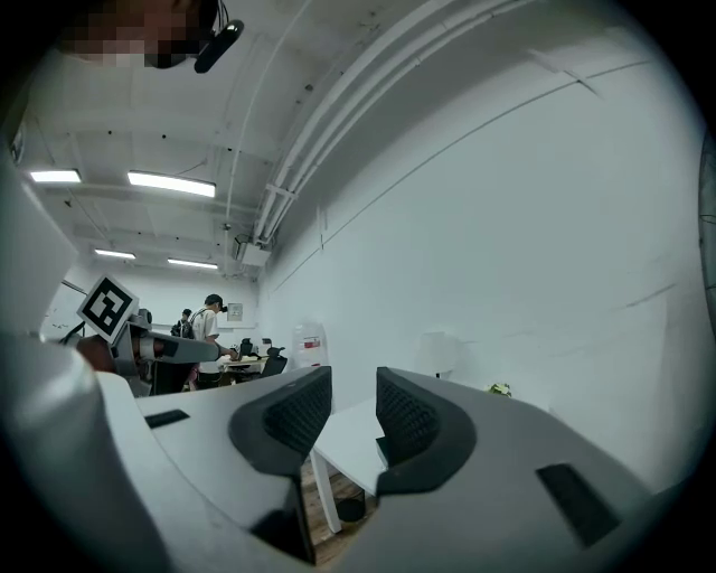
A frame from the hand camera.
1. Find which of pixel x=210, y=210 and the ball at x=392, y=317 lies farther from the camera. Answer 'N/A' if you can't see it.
N/A
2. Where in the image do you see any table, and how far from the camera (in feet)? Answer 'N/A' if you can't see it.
x=349, y=438, 1.8ft
